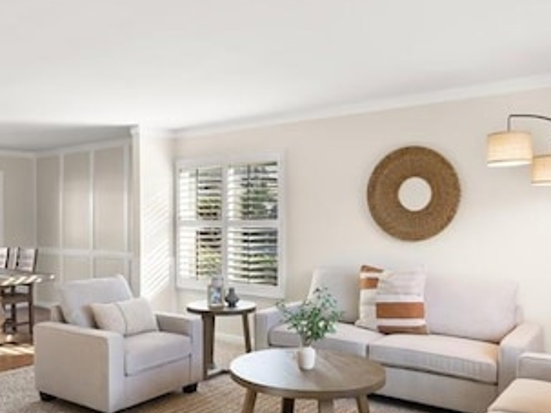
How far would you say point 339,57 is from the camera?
366 cm

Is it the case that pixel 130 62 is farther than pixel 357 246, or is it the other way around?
pixel 357 246

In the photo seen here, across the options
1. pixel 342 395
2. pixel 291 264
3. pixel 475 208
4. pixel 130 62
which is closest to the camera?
pixel 342 395

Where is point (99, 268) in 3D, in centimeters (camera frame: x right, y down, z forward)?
(-242, 84, 740)

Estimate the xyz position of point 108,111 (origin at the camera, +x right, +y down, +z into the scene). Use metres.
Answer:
(-1.63, -0.91, 5.26)

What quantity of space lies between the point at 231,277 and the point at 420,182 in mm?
2237

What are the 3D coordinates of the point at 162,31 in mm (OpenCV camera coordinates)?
(-636, -970, 3068)

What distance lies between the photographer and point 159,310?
6289mm

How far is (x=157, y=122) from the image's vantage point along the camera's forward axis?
5883 millimetres

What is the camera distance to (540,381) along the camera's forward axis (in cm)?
324

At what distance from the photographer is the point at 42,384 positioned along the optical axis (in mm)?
3840

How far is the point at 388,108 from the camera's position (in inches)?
195

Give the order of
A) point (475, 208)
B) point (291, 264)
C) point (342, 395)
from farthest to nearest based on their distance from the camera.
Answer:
point (291, 264)
point (475, 208)
point (342, 395)

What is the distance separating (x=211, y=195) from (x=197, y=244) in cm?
59

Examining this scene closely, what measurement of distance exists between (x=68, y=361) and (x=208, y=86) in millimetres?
2282

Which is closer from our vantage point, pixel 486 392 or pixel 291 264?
pixel 486 392

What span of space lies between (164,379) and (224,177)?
2598mm

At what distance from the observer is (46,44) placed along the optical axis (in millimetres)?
3231

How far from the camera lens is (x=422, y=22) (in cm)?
308

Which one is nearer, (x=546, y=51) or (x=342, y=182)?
(x=546, y=51)

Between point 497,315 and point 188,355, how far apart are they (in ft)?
7.45

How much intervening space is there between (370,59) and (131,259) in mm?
4013

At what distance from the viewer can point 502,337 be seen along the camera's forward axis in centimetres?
411
